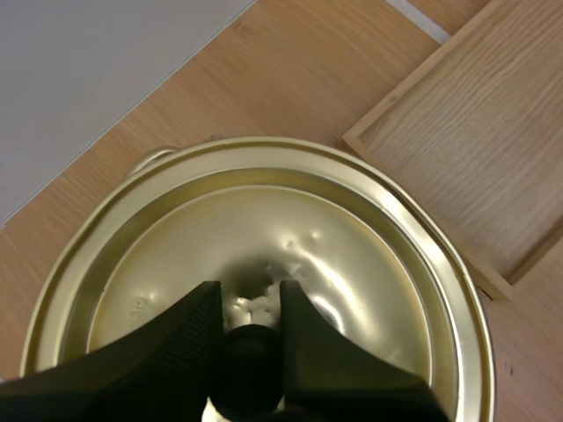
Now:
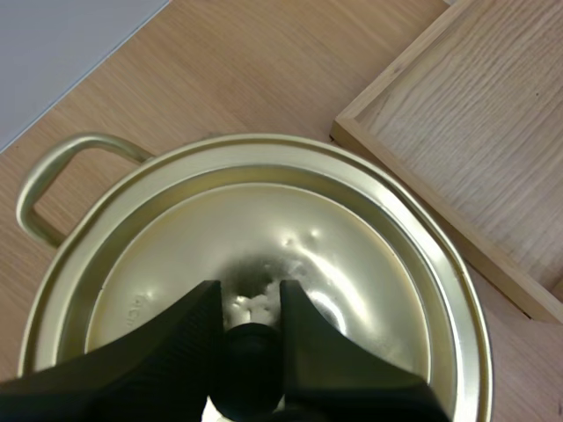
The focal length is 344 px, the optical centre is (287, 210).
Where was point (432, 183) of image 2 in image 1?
[418, 189]
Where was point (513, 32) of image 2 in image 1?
[490, 70]
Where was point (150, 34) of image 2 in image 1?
[198, 64]
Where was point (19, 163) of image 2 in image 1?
[95, 163]
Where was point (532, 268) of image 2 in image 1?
[494, 259]
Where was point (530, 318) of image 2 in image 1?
[491, 300]
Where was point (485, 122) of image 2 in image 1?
[463, 142]
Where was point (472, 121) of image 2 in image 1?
[453, 141]
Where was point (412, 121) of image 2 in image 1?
[404, 140]
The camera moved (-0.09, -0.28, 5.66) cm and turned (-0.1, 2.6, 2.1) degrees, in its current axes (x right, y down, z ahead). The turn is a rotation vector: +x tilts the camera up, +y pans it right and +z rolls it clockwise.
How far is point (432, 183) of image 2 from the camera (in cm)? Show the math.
Same point in image 1: (418, 189)
Lens distortion: small
With the camera's turn undone = (418, 189) rotated by (0.1, -2.6, -2.1) degrees = (400, 184)
Shift in x = 400 - 432 = -32 px
Pixels from centre = 400 - 287 = 113 px
Depth = (focal length · move right - pixels from centre · move ahead) / shift = (344 · (-0.09) - 113 · 5.66) / (-32) = (-30.96 - 639.58) / (-32) = -670.54 / (-32) = 21.0 cm
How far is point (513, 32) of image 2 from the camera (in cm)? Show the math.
Same point in image 1: (490, 70)
Lens distortion: small
With the camera's turn undone = (490, 70) rotated by (0.1, -2.6, -2.1) degrees = (465, 66)
Shift in x = 465 - 513 = -48 px
Pixels from centre = 465 - 287 = 178 px
Depth = (focal length · move right - pixels from centre · move ahead) / shift = (344 · (-0.09) - 178 · 5.66) / (-48) = (-30.96 - 1007.48) / (-48) = -1038.44 / (-48) = 21.6 cm
